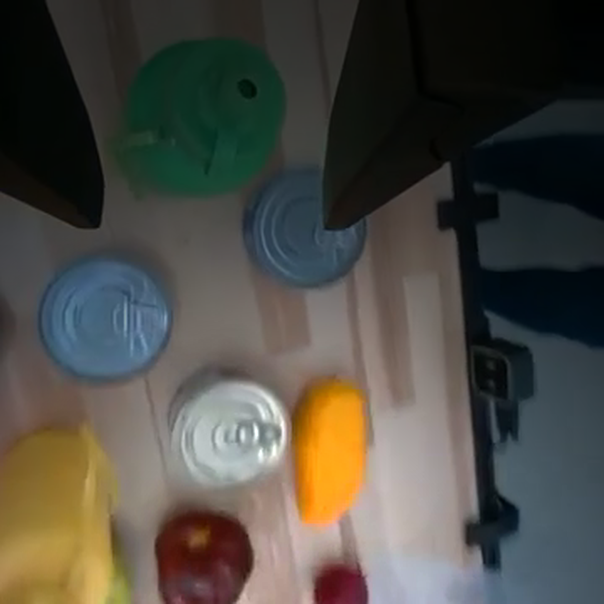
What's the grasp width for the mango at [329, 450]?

57 millimeters

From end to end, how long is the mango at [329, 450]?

113 millimeters

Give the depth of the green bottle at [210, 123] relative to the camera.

204 millimeters

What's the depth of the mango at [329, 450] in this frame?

411 millimeters

